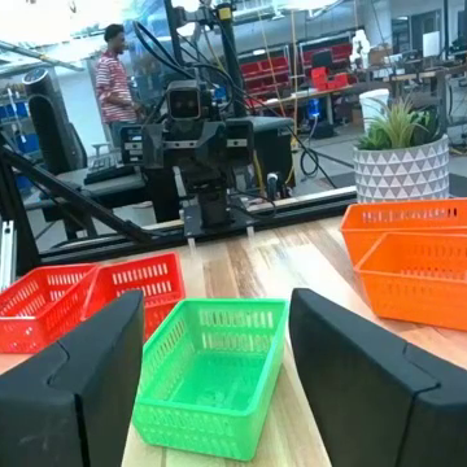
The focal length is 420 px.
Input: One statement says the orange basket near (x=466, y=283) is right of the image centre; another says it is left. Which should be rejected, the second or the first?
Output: The second
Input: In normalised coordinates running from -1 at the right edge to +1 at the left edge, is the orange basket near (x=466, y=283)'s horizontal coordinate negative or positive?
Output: Negative
